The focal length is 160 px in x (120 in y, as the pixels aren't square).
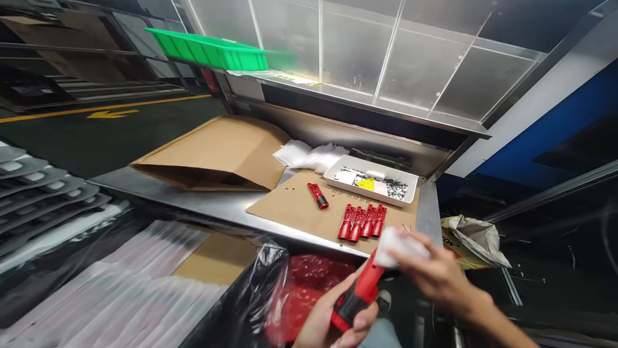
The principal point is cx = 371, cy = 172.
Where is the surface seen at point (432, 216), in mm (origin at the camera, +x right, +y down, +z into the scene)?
(258, 247, 670)

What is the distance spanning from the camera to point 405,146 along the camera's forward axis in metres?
0.859

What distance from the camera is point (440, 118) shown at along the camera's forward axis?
25.56 inches

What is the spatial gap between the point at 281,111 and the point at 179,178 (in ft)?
1.678

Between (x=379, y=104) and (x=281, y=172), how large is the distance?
1.736ft

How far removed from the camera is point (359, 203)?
62.0cm

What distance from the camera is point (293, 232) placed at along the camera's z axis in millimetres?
505

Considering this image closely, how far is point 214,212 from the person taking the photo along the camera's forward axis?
51.8 centimetres

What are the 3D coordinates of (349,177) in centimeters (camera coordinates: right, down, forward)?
(-10.1, 2.7, 70.1)

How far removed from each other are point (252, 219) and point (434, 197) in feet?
2.398

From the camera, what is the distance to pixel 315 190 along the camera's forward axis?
24.70 inches

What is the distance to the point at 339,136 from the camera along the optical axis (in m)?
0.799

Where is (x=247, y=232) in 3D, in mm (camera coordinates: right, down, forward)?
(-468, 298, 591)

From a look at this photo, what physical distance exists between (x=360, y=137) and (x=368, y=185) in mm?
342

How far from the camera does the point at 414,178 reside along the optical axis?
2.546 feet

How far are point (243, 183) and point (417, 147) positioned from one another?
830mm

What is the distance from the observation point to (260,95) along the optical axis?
2.173ft
